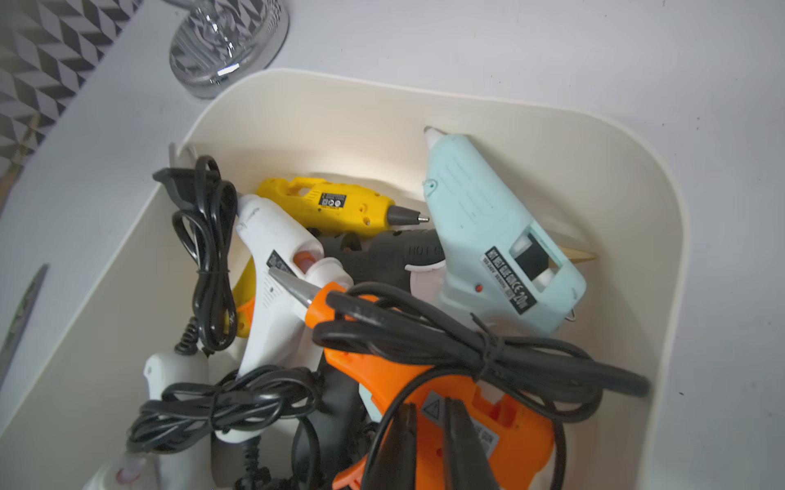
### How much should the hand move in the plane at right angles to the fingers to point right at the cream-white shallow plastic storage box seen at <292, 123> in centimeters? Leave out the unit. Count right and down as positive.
(-7.7, -7.7)

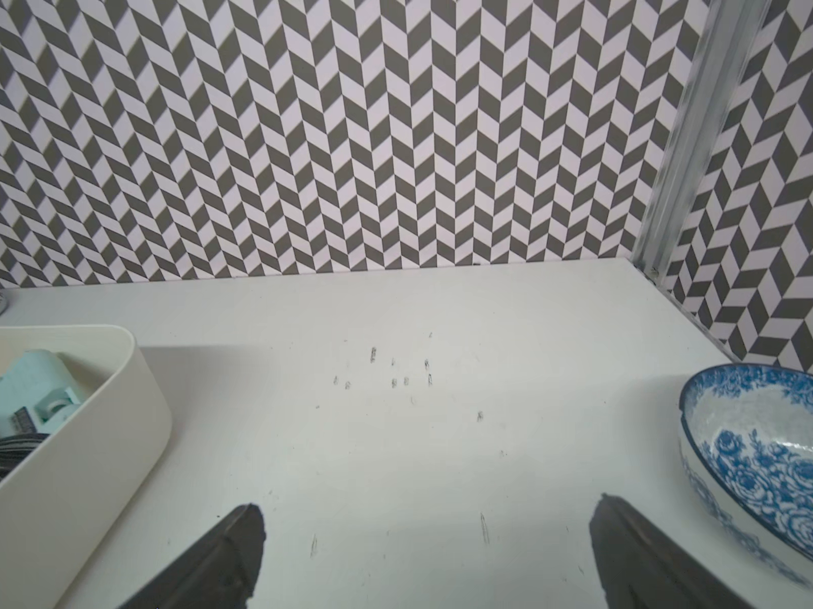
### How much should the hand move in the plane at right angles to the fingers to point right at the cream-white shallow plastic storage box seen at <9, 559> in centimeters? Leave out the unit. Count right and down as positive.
(-17.6, 7.3)

